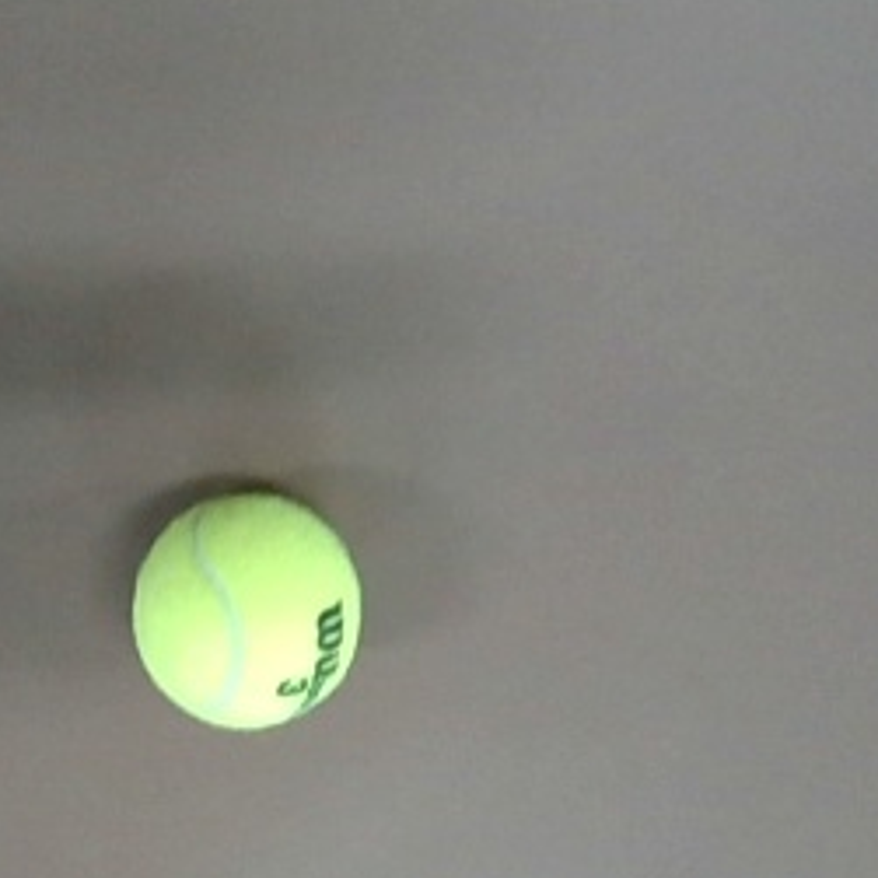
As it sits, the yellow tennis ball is 64 millimetres tall.
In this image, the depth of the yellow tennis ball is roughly 353 millimetres.
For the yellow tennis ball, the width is 60 millimetres.
